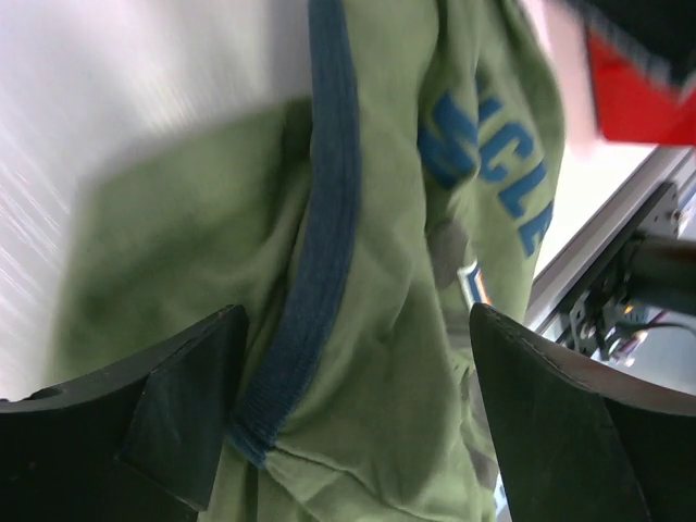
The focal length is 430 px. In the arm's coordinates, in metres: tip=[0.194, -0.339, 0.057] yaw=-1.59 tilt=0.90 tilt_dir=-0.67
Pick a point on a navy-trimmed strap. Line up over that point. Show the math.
Navy-trimmed strap: at (276, 388)
Where the gripper would land: (356, 316)
Offset right in the picture ≈ -0.035 m
Offset up in the picture ≈ -0.015 m
Picture right, in the arm's axes = (cos(yaw), sin(yaw)) = (cos(-1.59), sin(-1.59)) = (-0.019, -1.000)
Picture up, in the arm's axes = (-sin(yaw), cos(yaw)) = (1.000, -0.019)
Move = offset right × picture right + offset up × picture up = -0.035 × (-0.019, -1.000) + (-0.015) × (1.000, -0.019) = (-0.014, 0.035) m
New position = tip + move = (0.194, -0.339) + (-0.014, 0.035) = (0.180, -0.304) m
Distance to move = √((-0.014)² + 0.035²) = 0.038 m
Lined up already (within 0.02 m)? 0.038 ≥ 0.02, so no
